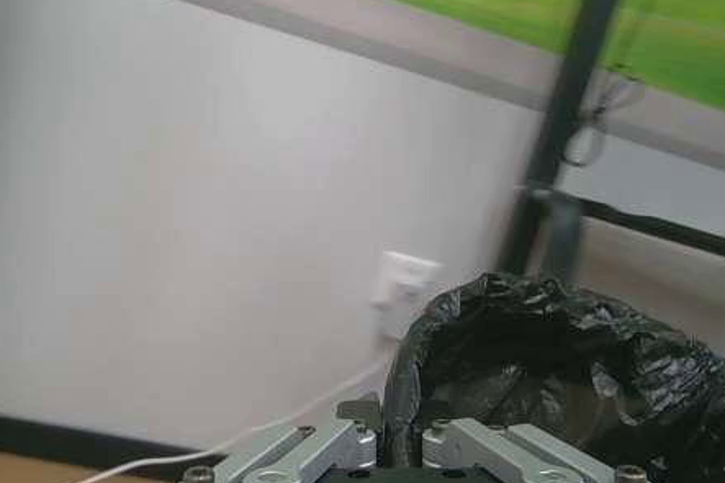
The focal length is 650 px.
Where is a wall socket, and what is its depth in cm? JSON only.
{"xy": [406, 284], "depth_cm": 95.8}
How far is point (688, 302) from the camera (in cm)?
106.2
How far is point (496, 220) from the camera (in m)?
0.978
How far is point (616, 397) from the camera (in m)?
0.281
